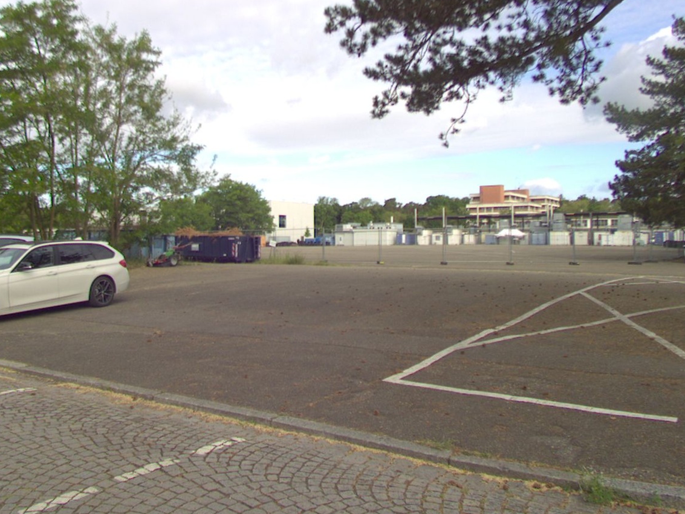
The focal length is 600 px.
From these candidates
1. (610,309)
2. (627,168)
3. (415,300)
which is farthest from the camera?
(627,168)

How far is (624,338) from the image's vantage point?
8.65m

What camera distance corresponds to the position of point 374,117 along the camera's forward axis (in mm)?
11243

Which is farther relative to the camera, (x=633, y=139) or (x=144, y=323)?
(x=633, y=139)

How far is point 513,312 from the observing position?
1123 centimetres

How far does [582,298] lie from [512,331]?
4.65 m

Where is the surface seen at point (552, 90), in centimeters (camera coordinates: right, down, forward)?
(497, -390, 1516)

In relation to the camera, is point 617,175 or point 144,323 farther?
point 617,175

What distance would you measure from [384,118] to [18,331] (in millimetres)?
7408

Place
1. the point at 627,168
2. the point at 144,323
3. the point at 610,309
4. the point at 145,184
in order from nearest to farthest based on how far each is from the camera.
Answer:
the point at 144,323
the point at 610,309
the point at 145,184
the point at 627,168

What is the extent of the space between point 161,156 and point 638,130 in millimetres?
33973

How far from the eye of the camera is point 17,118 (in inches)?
761

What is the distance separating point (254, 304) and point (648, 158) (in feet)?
121

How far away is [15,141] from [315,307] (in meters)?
14.9

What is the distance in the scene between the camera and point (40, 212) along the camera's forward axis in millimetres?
21395

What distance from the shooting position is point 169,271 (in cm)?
2450

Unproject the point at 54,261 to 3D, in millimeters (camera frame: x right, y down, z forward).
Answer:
(-5751, 104, 11391)

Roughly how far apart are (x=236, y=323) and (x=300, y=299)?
11.1ft

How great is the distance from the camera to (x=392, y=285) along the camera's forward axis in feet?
53.8

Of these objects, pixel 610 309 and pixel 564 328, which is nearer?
pixel 564 328

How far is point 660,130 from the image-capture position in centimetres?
4791

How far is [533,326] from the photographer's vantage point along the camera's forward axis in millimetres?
9848

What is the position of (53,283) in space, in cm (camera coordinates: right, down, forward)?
(-566, 53, 1121)
